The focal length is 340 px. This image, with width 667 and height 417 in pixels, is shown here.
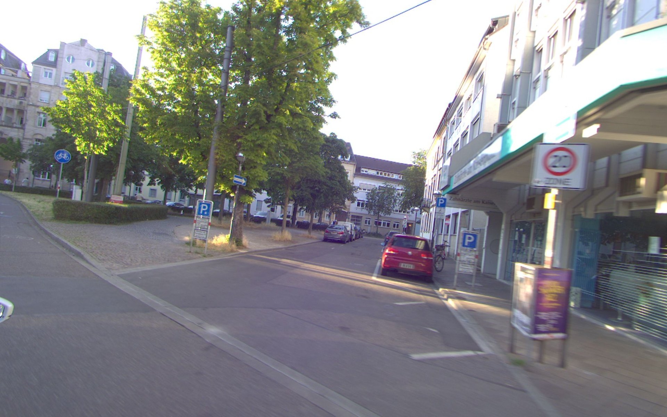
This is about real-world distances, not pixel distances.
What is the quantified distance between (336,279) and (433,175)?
3455 centimetres

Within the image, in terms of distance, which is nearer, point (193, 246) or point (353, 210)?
point (193, 246)

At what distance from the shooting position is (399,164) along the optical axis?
7675 centimetres

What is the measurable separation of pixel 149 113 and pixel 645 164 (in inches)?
615

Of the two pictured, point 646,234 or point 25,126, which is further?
point 25,126

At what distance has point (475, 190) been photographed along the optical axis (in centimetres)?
1418

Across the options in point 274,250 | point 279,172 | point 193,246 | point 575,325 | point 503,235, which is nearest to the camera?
point 575,325

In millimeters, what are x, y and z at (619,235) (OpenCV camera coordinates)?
(10822, 633, 13018)

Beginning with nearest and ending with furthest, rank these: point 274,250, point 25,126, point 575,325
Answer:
point 575,325
point 274,250
point 25,126

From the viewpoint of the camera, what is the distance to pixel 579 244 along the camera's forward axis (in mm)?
9149

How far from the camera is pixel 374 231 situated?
70.0 m

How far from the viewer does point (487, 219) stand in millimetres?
19246

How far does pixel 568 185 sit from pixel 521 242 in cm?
1030

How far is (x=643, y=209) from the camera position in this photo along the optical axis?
6723 millimetres

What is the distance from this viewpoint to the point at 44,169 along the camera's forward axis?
4223 centimetres

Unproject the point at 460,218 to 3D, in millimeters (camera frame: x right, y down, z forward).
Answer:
(8418, 8, 22927)

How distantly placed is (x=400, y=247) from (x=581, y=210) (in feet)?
16.4

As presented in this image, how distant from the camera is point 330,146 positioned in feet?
92.3

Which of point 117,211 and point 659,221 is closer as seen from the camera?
point 659,221

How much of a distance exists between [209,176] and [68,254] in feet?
17.3

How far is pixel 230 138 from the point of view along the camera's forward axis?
13.3m

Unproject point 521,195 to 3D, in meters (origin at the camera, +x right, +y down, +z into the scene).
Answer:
(7.52, -0.87, 13.79)

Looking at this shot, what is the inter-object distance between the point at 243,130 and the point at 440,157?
93.5 ft
